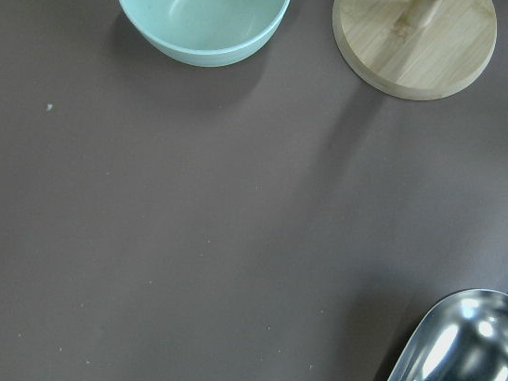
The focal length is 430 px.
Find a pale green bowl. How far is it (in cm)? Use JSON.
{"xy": [205, 32], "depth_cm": 37.1}
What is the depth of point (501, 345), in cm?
31.7
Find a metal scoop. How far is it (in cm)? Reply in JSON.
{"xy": [472, 369], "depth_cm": 32.1}
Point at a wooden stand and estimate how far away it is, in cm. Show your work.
Position in the image: (416, 47)
Edges: (339, 48), (493, 48)
Apparent size = 493 − 339 = 154 px
Physical size ≈ 13.8 cm
Distance = focal length × physical size ÷ apparent size = 430 × 13.8 ÷ 154 = 38.5 cm
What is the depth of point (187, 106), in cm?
36.3
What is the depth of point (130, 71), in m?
0.37
